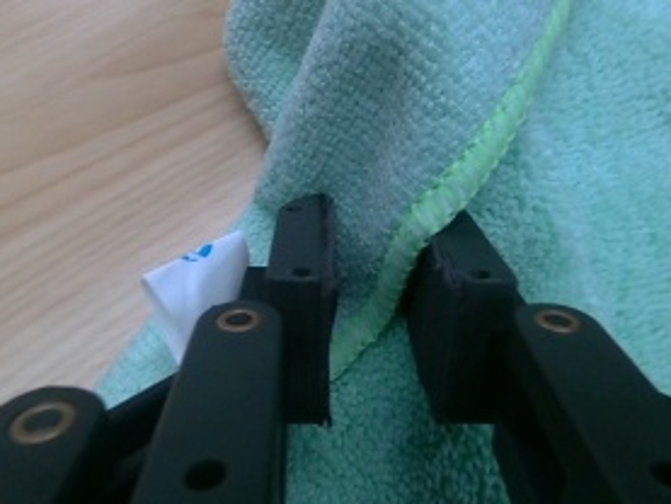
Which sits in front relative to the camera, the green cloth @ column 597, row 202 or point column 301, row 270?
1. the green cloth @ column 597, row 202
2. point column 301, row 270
2
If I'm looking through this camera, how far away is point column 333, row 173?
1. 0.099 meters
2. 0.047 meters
1
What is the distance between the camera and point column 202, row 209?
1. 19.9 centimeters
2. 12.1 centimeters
2
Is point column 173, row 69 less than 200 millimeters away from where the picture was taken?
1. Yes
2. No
1
